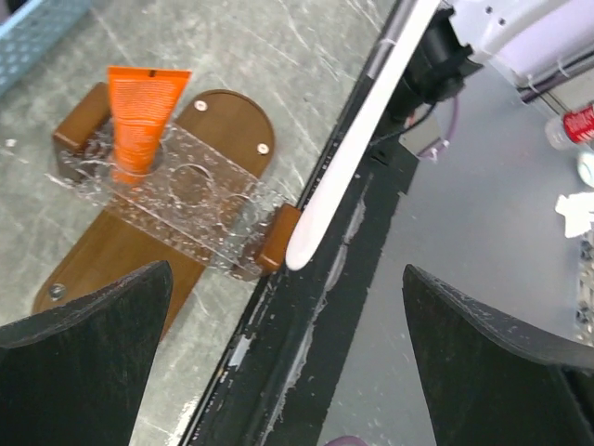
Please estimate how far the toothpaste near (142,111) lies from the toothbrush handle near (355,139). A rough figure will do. I'd say 16 cm.
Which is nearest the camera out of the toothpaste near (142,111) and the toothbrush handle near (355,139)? Closer: the toothbrush handle
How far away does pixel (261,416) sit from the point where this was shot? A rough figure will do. The camera is 38 cm from pixel (261,416).
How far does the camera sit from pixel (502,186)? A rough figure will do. I'd estimate 64 cm.
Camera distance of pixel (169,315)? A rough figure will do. 34 cm.
